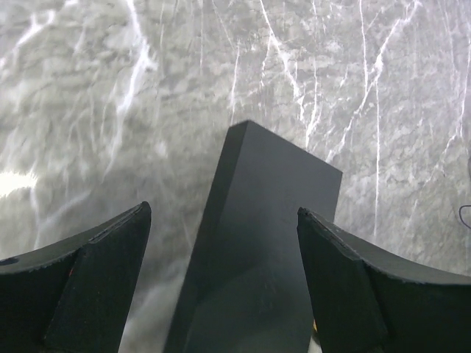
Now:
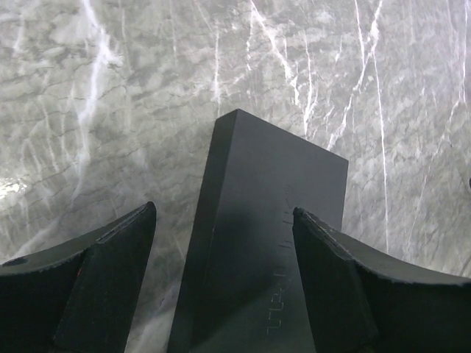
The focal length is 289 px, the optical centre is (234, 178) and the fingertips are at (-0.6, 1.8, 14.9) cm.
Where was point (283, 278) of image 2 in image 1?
[276, 268]
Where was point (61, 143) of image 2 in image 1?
[100, 128]
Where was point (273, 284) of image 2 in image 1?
[266, 272]
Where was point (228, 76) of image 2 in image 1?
[243, 89]
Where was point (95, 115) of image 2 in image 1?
[130, 108]
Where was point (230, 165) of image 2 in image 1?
[239, 167]
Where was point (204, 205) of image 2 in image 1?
[214, 198]
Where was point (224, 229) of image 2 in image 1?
[230, 221]
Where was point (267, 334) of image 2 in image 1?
[259, 314]
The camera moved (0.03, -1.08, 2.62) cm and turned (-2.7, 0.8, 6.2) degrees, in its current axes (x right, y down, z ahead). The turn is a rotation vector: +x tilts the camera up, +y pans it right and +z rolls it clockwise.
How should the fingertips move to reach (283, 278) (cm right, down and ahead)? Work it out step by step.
Match in image 1: (276, 268)
Lens distortion: small
Corrected for the turn = (276, 268) rotated by (2.7, -0.8, -6.2) degrees = (280, 248)
Parallax in y = 248 − 278 = -30 px
Pixels from centre = 248 − 178 = 70 px
Depth = (focal length × move down − pixels from centre × move ahead) / parallax = (289 × (-1.08) − 70 × 2.62) / (-30) = (-312.12 − 183.4) / (-30) = -495.52 / (-30) = 16.5 cm
Right of the camera = (x − centre x) × depth / focal length = (283 − 234) × 16.5 / 289 = 2.8 cm
Down from the camera = (y − centre y) × depth / focal length = (278 − 178) × 16.5 / 289 = 5.7 cm
From the fingertips = (right, down, depth) − fingertips = (2.8, 5.7, 16.5) − (-0.6, 1.8, 14.9) = (3.4, 3.9, 1.6) cm
Would closing now pinch that exact spot? no
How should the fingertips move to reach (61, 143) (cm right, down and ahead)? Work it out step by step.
Match in image 1: (100, 128)
Lens distortion: small
Corrected for the turn = (100, 128) rotated by (2.7, -0.8, -6.2) degrees = (89, 129)
Parallax in x = 89 − 61 = 28 px
Pixels from centre = 89 − 234 = -145 px
Depth = (focal length × move right − pixels from centre × move ahead) / parallax = (289 × 0.03 − (-145) × 2.62) / 28 = (8.67 − (-379.9)) / 28 = 388.57 / 28 = 13.9 cm
Right of the camera = (x − centre x) × depth / focal length = (61 − 234) × 13.9 / 289 = -8.3 cm
Down from the camera = (y − centre y) × depth / focal length = (143 − 178) × 13.9 / 289 = -1.7 cm
From the fingertips = (right, down, depth) − fingertips = (-8.3, -1.7, 13.9) − (-0.6, 1.8, 14.9) = (-7.7, -3.5, -1.0) cm
Would closing now pinch that exact spot? no
